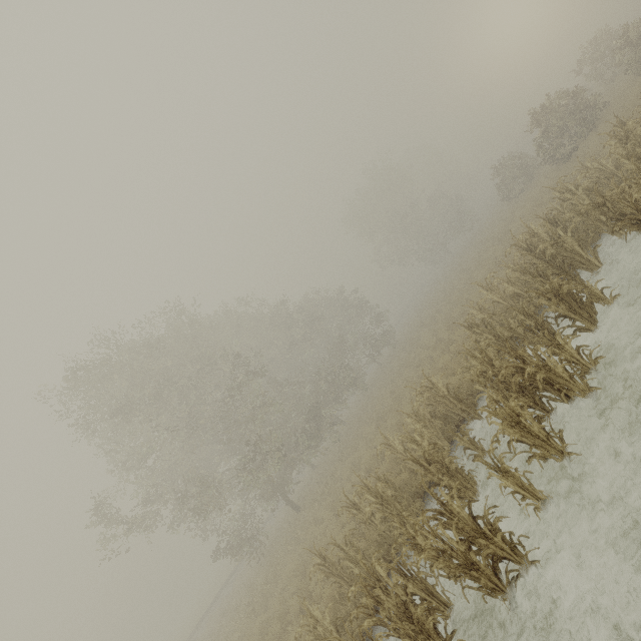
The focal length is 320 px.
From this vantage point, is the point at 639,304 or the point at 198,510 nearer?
the point at 639,304

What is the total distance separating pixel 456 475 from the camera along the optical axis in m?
6.99

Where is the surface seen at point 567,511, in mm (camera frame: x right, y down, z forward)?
(4038, 3121, 5242)

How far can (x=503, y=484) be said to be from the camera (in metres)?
5.23

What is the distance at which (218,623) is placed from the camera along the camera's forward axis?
67.1ft

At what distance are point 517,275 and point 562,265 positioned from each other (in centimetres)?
201

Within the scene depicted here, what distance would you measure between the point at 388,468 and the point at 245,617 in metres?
10.6

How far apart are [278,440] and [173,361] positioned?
405 inches

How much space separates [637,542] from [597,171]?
10.9 meters

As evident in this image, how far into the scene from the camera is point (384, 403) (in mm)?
20844

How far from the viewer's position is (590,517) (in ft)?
16.0

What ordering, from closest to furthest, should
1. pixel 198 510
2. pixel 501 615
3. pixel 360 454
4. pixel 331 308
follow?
1. pixel 501 615
2. pixel 360 454
3. pixel 198 510
4. pixel 331 308

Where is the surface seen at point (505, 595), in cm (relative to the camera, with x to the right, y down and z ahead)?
(277, 411, 480)

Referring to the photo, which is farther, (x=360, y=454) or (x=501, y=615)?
(x=360, y=454)

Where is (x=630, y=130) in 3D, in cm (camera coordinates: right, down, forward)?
(834, -511, 862)

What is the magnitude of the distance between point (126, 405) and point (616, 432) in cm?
1847

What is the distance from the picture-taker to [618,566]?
13.7 feet

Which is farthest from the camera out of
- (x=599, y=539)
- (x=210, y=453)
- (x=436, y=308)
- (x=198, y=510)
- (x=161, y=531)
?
(x=161, y=531)

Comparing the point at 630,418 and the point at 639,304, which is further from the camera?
the point at 639,304

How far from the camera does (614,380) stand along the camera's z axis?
611cm

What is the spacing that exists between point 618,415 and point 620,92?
22088 millimetres
